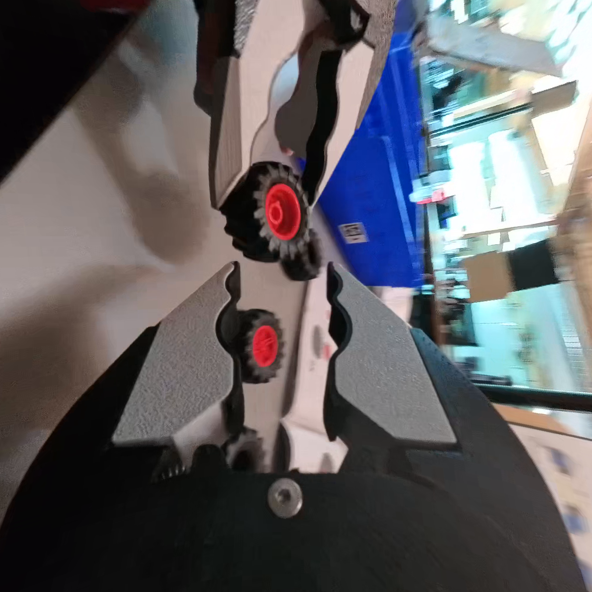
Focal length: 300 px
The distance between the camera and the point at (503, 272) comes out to 182.7 centimeters.
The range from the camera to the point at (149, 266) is 16.6 centimeters.
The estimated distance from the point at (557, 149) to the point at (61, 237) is 705.8 centimeters.
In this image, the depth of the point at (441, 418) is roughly 6.8 centimeters.
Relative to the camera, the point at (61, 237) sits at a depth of 12.7 centimeters.
